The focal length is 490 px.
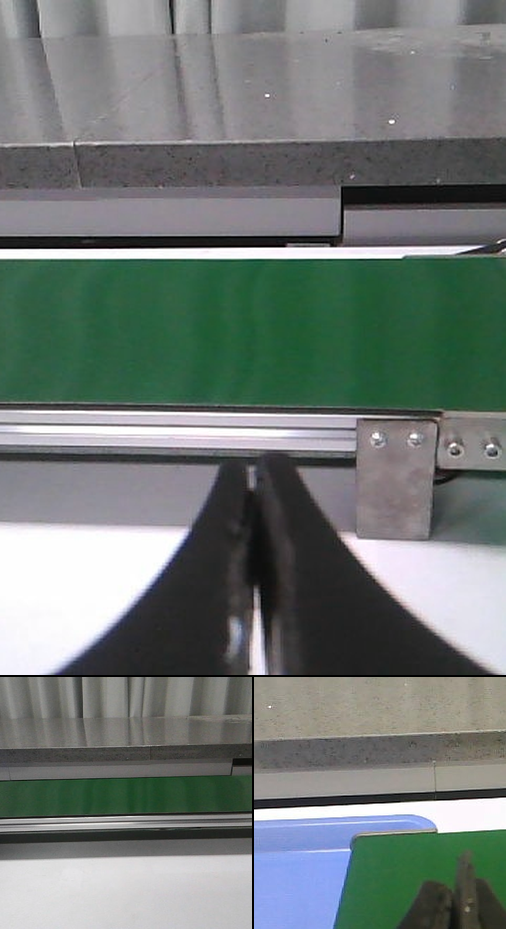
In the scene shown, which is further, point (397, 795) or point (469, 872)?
point (397, 795)

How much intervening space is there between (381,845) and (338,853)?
117mm

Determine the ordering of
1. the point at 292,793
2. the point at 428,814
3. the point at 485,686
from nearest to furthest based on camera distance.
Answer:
the point at 428,814 → the point at 292,793 → the point at 485,686

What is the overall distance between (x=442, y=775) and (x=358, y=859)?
22.5cm

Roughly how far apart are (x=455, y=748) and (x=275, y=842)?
0.764 ft

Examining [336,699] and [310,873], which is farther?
[336,699]

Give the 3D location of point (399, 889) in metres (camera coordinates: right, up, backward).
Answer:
(0.016, -0.069, -0.391)

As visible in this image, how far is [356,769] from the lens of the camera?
0.618 meters

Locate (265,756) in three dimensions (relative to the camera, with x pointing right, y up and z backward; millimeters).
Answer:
(-135, 56, -615)

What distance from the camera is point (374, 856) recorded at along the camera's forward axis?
0.429 meters

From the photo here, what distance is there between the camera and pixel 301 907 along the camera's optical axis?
0.481m

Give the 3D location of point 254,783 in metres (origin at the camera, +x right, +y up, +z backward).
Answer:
(-0.154, 0.024, -0.642)

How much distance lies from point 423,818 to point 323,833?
111 millimetres

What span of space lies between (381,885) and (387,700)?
35.8cm

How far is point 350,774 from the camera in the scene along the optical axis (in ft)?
2.041

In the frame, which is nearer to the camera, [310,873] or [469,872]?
[469,872]

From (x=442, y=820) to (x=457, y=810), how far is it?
1.11 inches

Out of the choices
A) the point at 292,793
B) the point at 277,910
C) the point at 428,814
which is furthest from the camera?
the point at 292,793

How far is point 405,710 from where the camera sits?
64.8cm

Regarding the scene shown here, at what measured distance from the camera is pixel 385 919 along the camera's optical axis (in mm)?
364

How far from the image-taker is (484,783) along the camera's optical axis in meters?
0.615

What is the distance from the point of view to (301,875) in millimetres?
522

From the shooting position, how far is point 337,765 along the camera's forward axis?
24.14 inches
